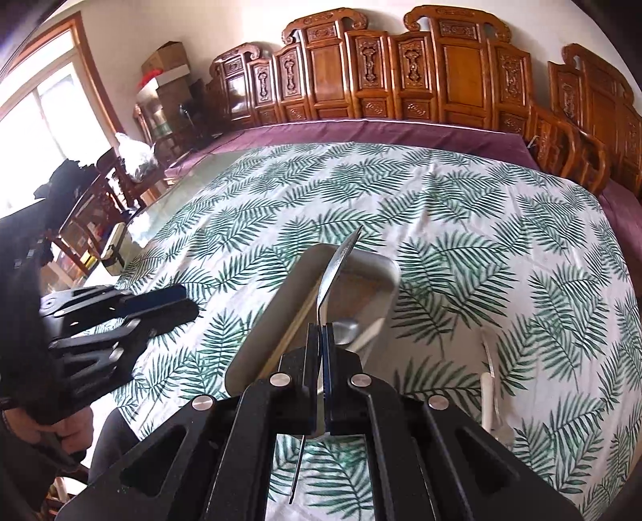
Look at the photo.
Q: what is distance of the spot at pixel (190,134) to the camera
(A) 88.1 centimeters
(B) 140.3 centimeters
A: B
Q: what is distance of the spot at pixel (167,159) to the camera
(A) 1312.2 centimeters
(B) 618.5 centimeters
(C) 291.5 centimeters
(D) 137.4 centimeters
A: D
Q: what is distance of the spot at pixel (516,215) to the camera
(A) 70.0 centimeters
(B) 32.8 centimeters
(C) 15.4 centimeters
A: B
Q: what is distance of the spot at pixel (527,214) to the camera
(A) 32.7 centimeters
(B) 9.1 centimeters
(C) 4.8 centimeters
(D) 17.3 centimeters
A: A
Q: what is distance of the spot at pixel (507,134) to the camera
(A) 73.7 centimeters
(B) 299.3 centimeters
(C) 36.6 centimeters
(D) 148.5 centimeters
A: A
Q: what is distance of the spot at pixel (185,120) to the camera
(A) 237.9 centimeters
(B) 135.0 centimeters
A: B
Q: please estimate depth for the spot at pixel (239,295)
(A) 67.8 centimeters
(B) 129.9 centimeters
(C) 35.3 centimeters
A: C
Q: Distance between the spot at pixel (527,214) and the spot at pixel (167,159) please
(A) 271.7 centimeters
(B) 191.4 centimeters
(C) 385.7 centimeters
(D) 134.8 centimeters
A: B
